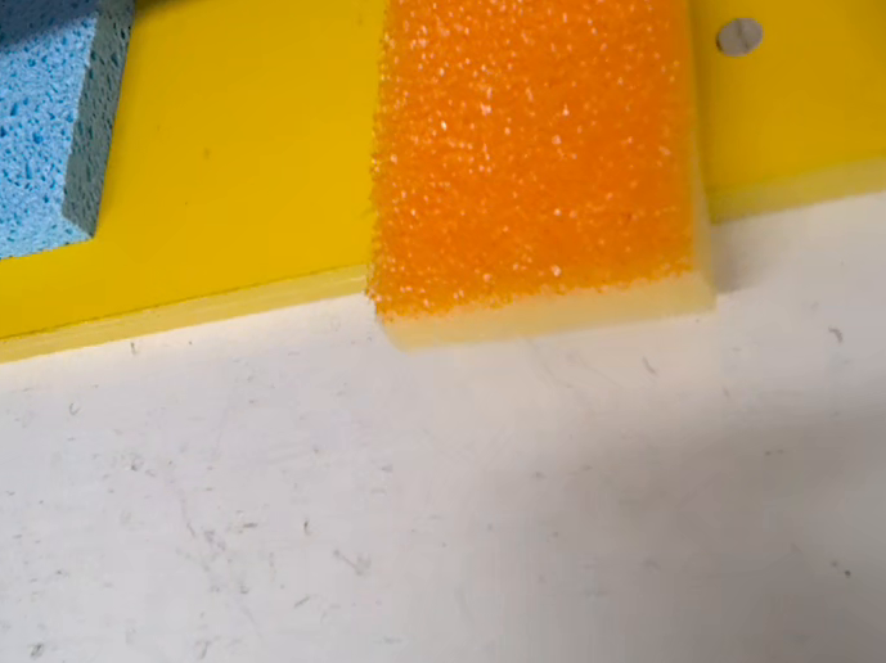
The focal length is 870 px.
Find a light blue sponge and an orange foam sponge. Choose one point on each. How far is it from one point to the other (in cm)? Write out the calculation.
Light blue sponge: pixel (17, 107), depth ≈ 26.9 cm
Orange foam sponge: pixel (540, 203), depth ≈ 17.6 cm
Difference in the image plane ≈ 15.7 cm
Depth difference = 26.9 − 17.6 = 9.3 cm
Straight-line distance = √(difference in the image plane² + depth difference²) = √(15.7² + 9.3²) = 18.2 cm
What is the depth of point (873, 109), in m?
0.17
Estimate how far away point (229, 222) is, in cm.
23.5
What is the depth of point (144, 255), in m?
0.24
